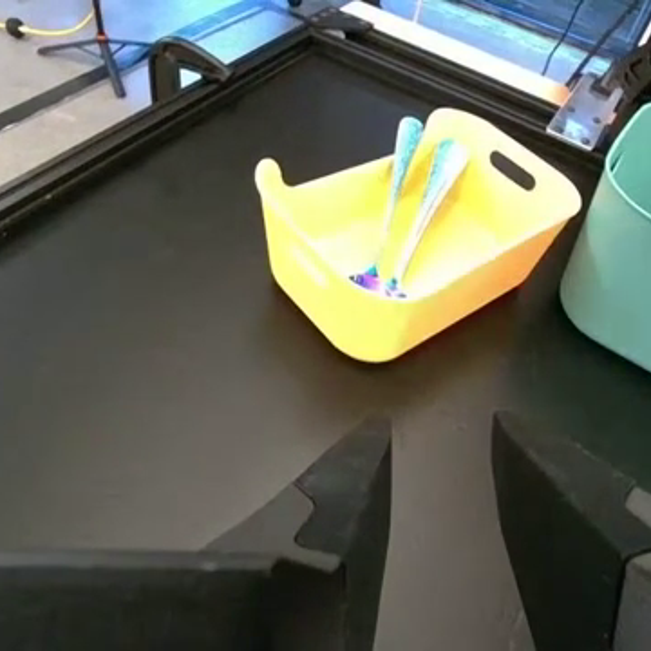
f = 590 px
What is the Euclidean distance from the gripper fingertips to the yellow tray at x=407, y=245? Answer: ~32.3 cm
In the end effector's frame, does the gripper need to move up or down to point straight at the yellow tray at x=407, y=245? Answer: down
